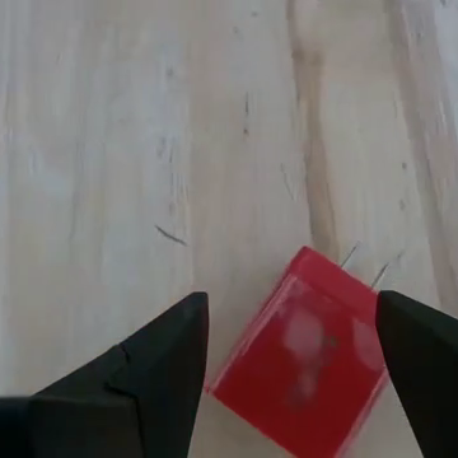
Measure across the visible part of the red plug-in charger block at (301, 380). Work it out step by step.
Physical size ≈ 5.4 cm
Edge pixels: (265, 435), (365, 285)
Size in pixels = √((365 − 265)² + (435 − 285)²) = 180 px
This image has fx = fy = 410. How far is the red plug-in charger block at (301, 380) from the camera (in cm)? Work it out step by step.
Distance from the camera = focal length × physical size ÷ size in pixels = 410 × 5.4 ÷ 180 = 12.3 cm
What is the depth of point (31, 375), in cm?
14.3
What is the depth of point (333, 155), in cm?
17.3
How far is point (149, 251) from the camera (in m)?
0.16
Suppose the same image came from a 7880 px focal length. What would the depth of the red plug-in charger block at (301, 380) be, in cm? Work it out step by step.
Distance from the camera = focal length × physical size ÷ size in pixels = 7880 × 5.4 ÷ 180 = 236.4 cm
